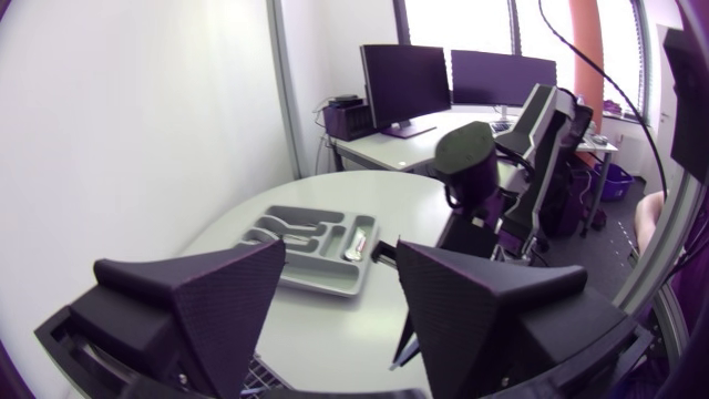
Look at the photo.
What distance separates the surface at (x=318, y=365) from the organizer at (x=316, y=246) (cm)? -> Approximately 31.4 cm.
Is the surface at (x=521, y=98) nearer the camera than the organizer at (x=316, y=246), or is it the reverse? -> The organizer at (x=316, y=246).
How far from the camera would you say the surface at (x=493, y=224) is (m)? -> Approximately 0.226 m.
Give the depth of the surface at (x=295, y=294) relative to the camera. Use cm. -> Approximately 51.9 cm.
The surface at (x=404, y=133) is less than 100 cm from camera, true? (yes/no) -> No.
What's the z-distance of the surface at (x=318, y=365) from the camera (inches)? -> Approximately 14.0 in.
